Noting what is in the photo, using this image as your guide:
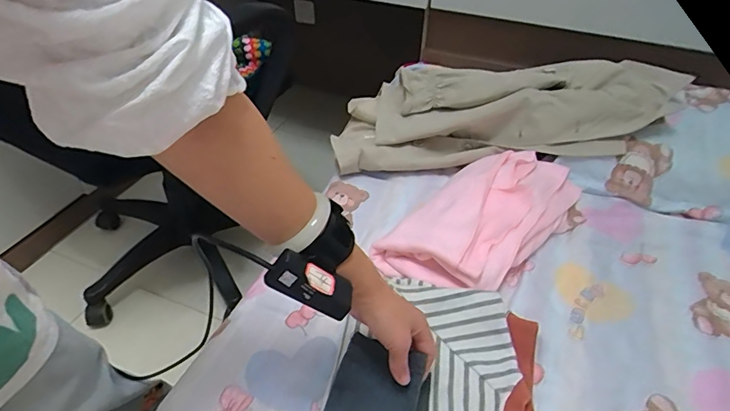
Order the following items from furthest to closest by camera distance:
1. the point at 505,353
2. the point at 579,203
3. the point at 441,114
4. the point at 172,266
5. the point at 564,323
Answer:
the point at 172,266
the point at 441,114
the point at 579,203
the point at 564,323
the point at 505,353

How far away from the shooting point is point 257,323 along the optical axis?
60.0 cm

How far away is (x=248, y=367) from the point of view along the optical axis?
0.547m

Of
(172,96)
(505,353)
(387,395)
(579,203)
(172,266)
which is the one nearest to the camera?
(172,96)

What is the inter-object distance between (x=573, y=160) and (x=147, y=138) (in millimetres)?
751

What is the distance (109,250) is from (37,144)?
19.21 inches

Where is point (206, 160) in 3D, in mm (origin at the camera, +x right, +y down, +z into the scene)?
(-110, -31, 322)

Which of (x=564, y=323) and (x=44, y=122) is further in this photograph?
(x=564, y=323)

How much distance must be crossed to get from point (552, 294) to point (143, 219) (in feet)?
3.481

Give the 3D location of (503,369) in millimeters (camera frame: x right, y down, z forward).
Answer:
(158, 188, 528)

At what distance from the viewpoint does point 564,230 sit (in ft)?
2.476

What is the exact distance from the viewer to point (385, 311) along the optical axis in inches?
16.78

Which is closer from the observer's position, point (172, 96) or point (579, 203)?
point (172, 96)

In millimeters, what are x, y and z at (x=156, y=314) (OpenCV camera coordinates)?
(-511, 267, 1129)

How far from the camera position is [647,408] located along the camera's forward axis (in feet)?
1.721

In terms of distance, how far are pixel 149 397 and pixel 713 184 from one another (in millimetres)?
987

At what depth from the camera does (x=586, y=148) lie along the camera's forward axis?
830 millimetres

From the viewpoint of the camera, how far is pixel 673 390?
545 millimetres

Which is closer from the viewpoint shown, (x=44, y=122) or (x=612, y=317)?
(x=44, y=122)

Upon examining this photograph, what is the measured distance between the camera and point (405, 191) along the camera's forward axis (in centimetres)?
78.2

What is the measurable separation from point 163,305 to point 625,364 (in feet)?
3.278

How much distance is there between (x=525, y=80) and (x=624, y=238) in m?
0.355

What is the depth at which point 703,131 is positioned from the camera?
0.822m
